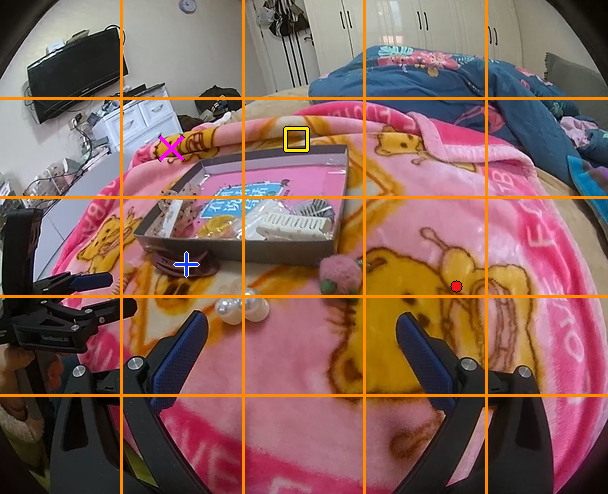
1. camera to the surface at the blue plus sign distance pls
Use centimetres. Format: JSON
{"answer_cm": 26.2}
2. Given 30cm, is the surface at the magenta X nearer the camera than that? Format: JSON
{"answer": false}
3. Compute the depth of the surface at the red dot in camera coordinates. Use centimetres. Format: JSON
{"answer_cm": 18.1}
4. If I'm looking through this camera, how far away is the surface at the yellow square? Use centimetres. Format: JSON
{"answer_cm": 48.3}
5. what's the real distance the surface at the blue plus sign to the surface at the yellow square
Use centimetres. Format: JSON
{"answer_cm": 37.0}
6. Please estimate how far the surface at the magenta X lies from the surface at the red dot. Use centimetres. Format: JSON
{"answer_cm": 66.6}
